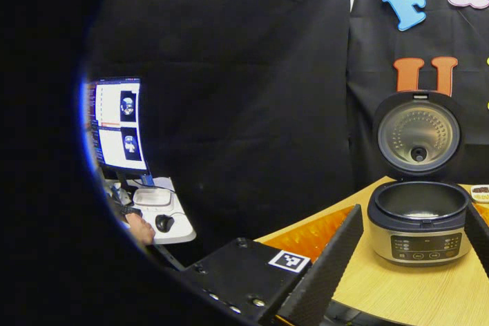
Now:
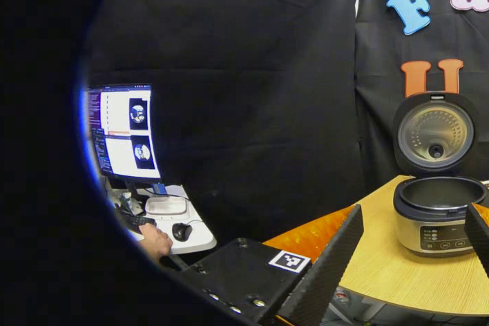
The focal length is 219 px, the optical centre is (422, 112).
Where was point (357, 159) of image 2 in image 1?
[346, 157]
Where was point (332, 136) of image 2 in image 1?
[321, 133]
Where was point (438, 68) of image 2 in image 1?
[432, 65]
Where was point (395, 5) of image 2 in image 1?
[391, 0]
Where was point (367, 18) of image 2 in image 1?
[362, 13]
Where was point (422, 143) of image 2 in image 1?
[404, 145]
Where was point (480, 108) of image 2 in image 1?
[470, 110]
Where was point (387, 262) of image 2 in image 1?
[360, 268]
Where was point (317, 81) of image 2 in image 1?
[307, 76]
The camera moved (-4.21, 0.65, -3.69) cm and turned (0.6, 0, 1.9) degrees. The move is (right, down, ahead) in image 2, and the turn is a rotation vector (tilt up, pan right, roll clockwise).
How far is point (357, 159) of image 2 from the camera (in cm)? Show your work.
Same point in image 1: (346, 157)
Lens distortion: too large to triangulate
Depth by eye ≈ 115.0 cm
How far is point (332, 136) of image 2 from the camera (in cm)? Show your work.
Same point in image 1: (321, 133)
Lens distortion: too large to triangulate
Depth by eye ≈ 102.5 cm
